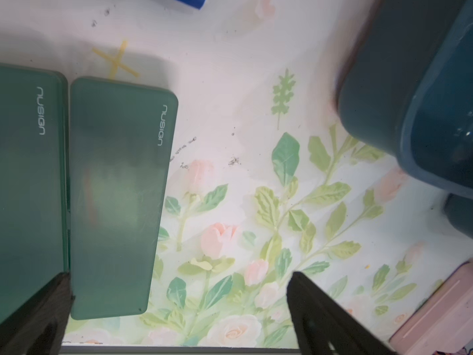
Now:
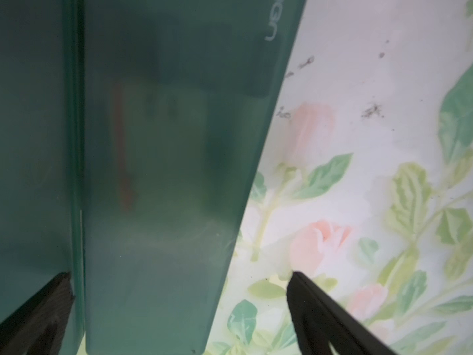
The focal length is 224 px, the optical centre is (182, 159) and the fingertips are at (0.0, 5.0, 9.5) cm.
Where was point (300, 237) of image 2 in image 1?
[205, 233]
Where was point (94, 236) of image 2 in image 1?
[75, 244]
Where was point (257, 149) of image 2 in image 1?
[162, 193]
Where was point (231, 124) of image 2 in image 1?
[147, 180]
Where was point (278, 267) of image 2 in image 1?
[195, 253]
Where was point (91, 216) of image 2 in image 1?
[73, 233]
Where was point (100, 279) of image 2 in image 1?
[79, 268]
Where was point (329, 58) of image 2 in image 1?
[204, 137]
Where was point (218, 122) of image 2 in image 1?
[140, 180]
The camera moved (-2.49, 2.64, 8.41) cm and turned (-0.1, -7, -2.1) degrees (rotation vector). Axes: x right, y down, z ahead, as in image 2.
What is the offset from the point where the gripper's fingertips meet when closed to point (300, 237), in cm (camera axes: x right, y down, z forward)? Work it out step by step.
Same point in image 1: (205, 233)
Lens distortion: small
With the camera's turn undone = (205, 233) rotated by (0.1, 7, 2.1) degrees = (230, 235)
Shift in x = 230 − 300 = -70 px
Pixels from centre = 230 − 182 = 48 px
Depth = (focal length × move right − pixels from centre × move ahead) / shift = (224 × (-2.49) − 48 × 8.41) / (-70) = (-557.76 − 403.68) / (-70) = -961.44 / (-70) = 13.7 cm
Right of the camera ≈ 7.2 cm
Down from the camera ≈ 4.4 cm
Offset = (right, down, depth) − fingertips = (7.2, 4.4, 13.7) − (0.0, 5.0, 9.5) = (7.2, -0.6, 4.2) cm
Between the fingers? no
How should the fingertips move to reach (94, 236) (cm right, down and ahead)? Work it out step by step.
Same point in image 1: (75, 244)
Lens distortion: small
With the camera's turn undone = (75, 244) rotated by (0.1, 7, 2.1) degrees = (104, 236)
Shift in x = 104 − 94 = 10 px
Pixels from centre = 104 − 182 = -78 px
Depth = (focal length × move right − pixels from centre × move ahead) / shift = (224 × (-2.49) − (-78) × 8.41) / 10 = (-557.76 − (-655.98)) / 10 = 98.22 / 10 = 9.8 cm
Right of the camera ≈ -3.8 cm
Down from the camera ≈ 3.2 cm
Offset = (right, down, depth) − fingertips = (-3.8, 3.2, 9.8) − (0.0, 5.0, 9.5) = (-3.8, -1.8, 0.3) cm
Between the fingers? maybe
